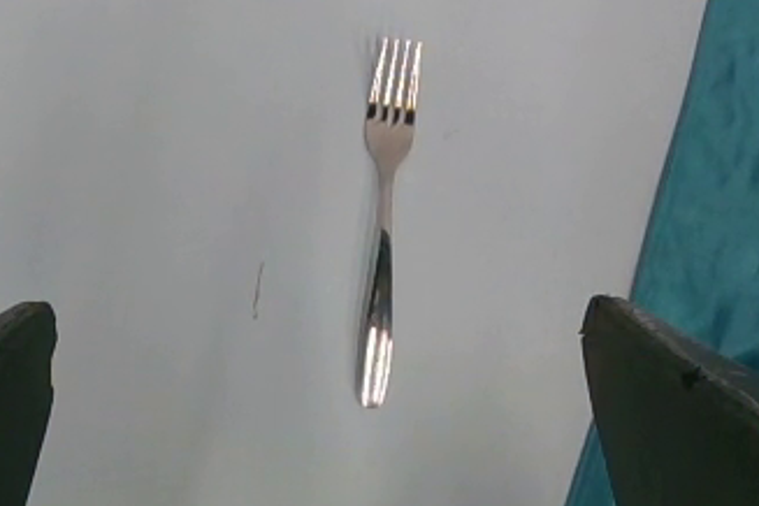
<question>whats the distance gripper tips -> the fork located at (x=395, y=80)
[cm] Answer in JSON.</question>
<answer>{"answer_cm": 28.5}</answer>
